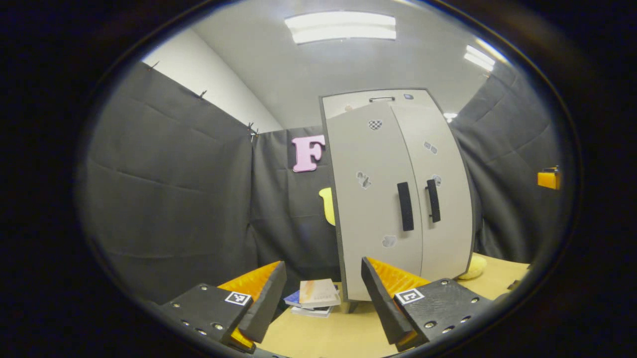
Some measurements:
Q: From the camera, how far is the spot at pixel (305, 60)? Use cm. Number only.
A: 151.6
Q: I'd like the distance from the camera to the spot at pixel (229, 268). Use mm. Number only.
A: 683
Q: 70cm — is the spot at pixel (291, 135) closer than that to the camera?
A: no
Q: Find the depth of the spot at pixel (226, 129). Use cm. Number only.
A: 100.9
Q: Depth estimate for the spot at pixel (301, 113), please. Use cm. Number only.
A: 279.0
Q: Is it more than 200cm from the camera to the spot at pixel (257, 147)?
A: no
